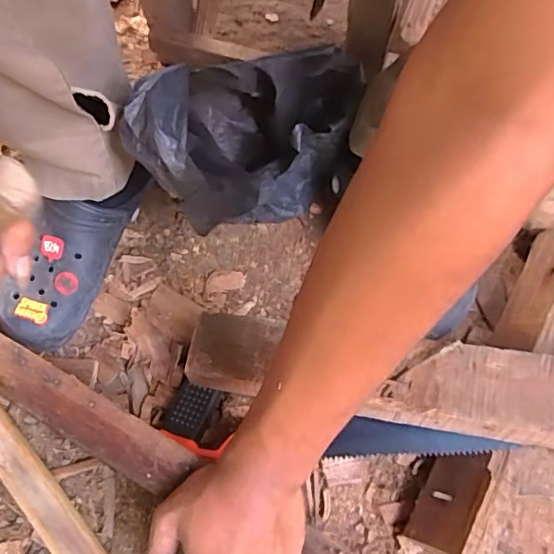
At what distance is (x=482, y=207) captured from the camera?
8.73 inches

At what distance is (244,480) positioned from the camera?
0.328 m

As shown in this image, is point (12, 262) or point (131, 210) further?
point (131, 210)

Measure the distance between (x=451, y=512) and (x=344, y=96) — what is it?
371mm

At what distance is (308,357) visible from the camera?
11.17 inches

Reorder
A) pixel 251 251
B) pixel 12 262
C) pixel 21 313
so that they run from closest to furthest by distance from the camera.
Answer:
pixel 12 262 < pixel 21 313 < pixel 251 251

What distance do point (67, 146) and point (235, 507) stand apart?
0.915 ft

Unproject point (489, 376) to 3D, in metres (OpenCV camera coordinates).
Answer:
(0.148, 0.077, 0.418)

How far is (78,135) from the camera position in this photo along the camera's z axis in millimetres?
373

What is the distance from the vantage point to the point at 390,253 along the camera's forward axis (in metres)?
0.240

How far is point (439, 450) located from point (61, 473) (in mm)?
318

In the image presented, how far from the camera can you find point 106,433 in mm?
370

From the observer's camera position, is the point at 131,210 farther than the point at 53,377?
Yes

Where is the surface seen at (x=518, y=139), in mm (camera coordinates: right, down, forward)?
(78, -44, 207)

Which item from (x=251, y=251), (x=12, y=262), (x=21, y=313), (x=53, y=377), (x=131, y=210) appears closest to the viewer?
(x=12, y=262)

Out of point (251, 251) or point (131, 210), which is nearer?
point (131, 210)

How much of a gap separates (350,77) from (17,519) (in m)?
0.499

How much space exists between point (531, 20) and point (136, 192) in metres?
0.379

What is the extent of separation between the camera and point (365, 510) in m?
0.443

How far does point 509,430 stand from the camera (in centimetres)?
40.6

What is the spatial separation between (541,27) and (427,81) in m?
0.047

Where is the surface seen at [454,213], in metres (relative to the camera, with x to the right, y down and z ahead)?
(0.064, -0.022, 0.225)

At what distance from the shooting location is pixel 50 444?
0.441 meters
